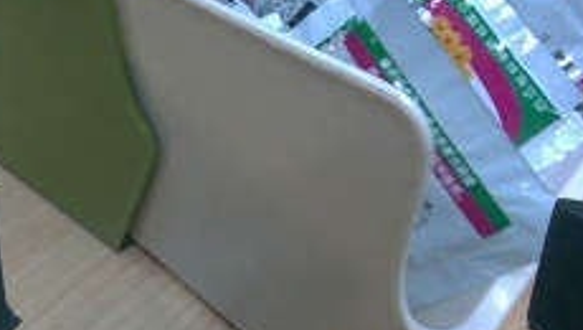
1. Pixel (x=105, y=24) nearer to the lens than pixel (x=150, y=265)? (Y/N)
Y
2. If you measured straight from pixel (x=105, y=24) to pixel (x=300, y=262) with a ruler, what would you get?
Approximately 7.5 centimetres
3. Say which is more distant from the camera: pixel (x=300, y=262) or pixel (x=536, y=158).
Pixel (x=536, y=158)
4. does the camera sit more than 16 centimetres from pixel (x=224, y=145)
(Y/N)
N
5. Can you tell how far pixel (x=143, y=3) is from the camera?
Approximately 12.1 centimetres
